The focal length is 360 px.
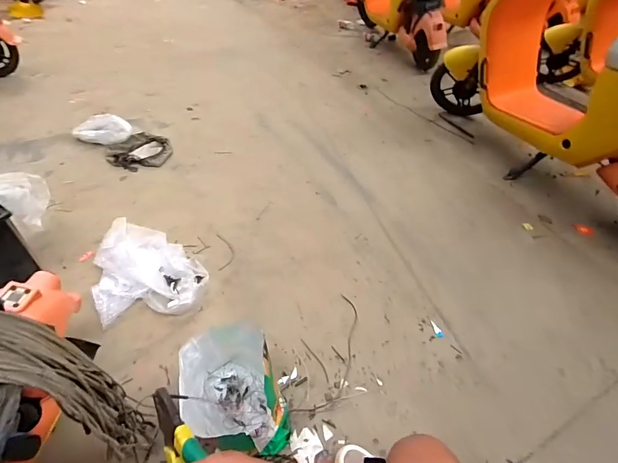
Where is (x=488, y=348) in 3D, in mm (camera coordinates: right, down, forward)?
(513, 334, 1046)

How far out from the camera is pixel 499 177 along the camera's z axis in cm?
165.9

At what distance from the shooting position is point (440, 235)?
141.7 centimetres

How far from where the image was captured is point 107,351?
3.181ft

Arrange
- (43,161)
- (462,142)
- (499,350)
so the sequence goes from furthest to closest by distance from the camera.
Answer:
(462,142) > (43,161) > (499,350)

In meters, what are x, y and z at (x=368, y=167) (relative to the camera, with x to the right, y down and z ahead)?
(0.298, -0.322, 1.793)

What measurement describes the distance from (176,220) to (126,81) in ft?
4.735

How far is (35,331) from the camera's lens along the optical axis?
1.518 ft

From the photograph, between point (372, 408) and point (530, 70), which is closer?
point (372, 408)

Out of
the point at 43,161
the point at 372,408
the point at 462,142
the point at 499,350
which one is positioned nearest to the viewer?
the point at 372,408

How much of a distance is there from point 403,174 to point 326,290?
32.21 inches

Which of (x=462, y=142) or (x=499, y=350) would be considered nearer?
(x=499, y=350)

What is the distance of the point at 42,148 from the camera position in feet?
5.560

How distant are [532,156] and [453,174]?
337 mm

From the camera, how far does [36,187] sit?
1.054m

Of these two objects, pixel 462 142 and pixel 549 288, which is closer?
pixel 549 288

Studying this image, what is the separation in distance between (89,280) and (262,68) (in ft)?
6.153

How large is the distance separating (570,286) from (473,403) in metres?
0.675

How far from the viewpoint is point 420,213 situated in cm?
150.5

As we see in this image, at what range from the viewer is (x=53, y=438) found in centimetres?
72.7

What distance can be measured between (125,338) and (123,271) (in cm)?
22.6

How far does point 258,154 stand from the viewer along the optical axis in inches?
68.20

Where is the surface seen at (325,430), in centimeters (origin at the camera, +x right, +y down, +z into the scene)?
(3.9, 48.5, 88.0)
